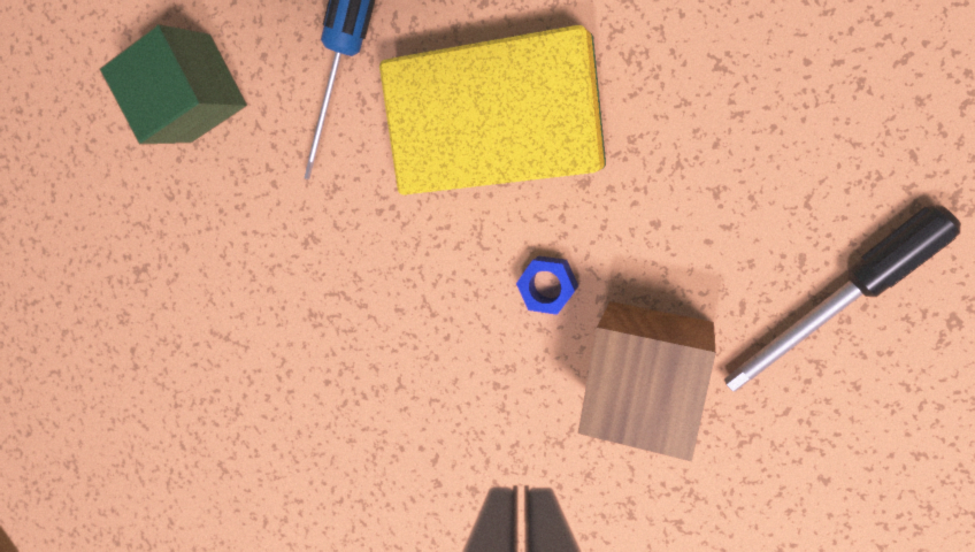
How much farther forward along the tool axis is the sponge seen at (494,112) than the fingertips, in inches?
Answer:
9.8 in.
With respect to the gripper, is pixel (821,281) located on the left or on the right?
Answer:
Right, that's it.
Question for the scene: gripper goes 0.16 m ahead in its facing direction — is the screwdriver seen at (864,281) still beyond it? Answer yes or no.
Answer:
yes
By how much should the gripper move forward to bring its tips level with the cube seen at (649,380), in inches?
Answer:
Looks like 7.7 in.
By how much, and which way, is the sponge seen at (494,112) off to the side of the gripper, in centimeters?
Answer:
1.1 cm to the left, roughly.
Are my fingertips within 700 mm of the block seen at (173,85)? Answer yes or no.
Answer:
yes
